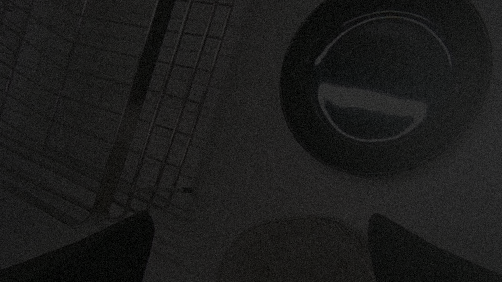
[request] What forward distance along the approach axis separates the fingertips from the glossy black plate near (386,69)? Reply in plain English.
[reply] Around 15.3 cm forward.
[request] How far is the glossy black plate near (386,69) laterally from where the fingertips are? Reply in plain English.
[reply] 8.8 cm to the right, more or less.
